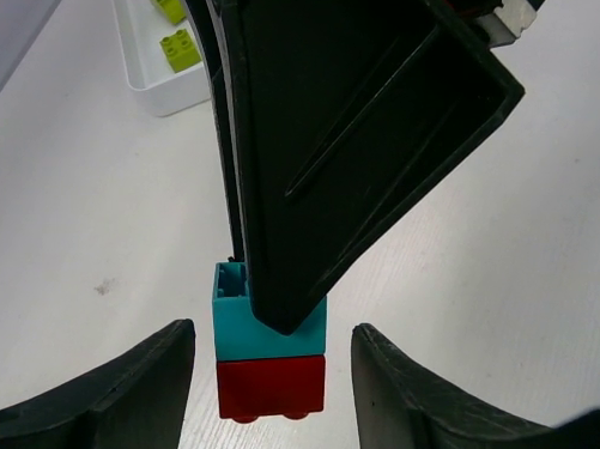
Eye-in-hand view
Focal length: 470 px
- Which sideways error, left or right from the camera's view, does the gripper have when the lime green brick near 180,50 is the reference?
- right
- If I add a logo on one half, which half makes it overlap the lime green brick near 180,50, right or left?
- left
- If the robot turns its camera a little to the right, does the white tray near 164,91 move toward the middle of the view?
- no
